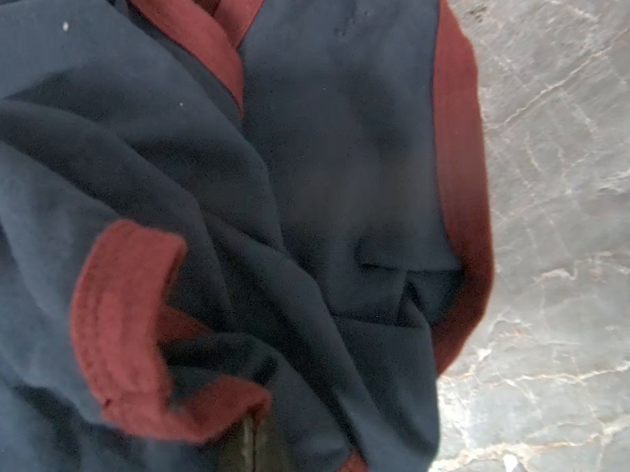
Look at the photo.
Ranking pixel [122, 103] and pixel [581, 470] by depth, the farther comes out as pixel [581, 470].
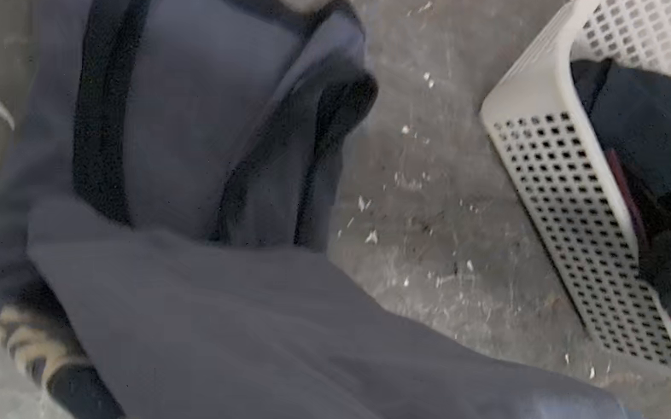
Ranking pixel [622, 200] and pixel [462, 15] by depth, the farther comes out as pixel [462, 15].
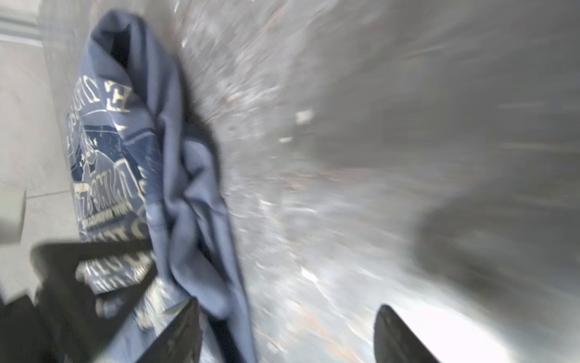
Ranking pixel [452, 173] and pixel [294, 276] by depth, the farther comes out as pixel [294, 276].
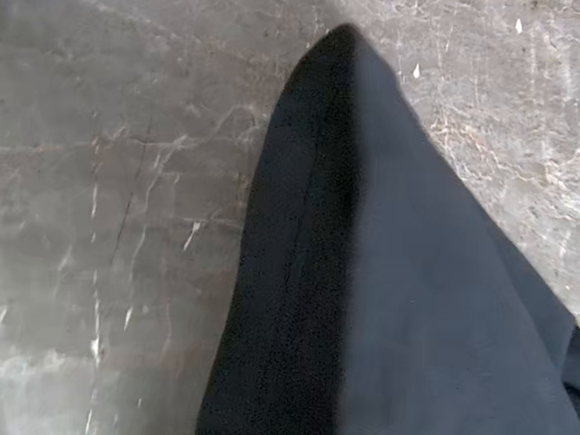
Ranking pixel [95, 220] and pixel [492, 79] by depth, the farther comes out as pixel [492, 79].
